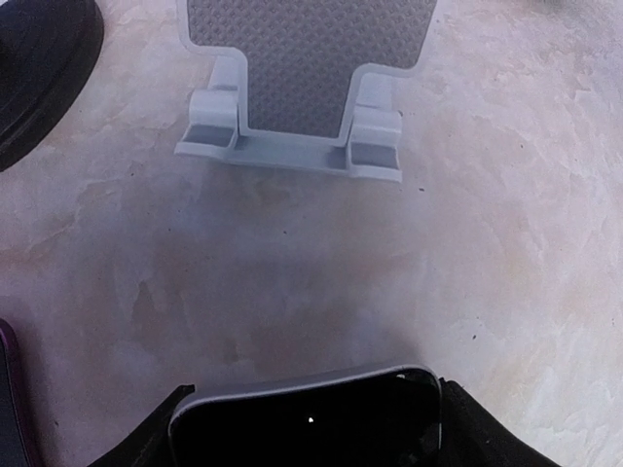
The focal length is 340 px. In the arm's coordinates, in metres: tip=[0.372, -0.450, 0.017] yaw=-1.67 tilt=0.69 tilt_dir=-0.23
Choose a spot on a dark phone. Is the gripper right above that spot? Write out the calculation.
Dark phone: at (375, 420)
Spot straight below the gripper: (316, 404)
Error right in the image ≈ 0.012 m
Error up in the image ≈ -0.001 m
Image right, in the arm's axes = (cos(yaw), sin(yaw)) = (cos(-1.67), sin(-1.67)) = (-0.099, -0.995)
Image up, in the arm's axes = (-sin(yaw), cos(yaw)) = (0.995, -0.099)
Move = error right * image right + error up * image up = 0.012 * (-0.099, -0.995) + (-0.001) * (0.995, -0.099) = (-0.002, -0.012) m
Goal = tip + move = (0.372, -0.450) + (-0.002, -0.012) = (0.370, -0.462) m
Length of the move = sqrt((-0.002)^2 + (-0.012)^2) = 0.012 m
Lined up (within 0.02 m)? 0.012 < 0.02, so yes
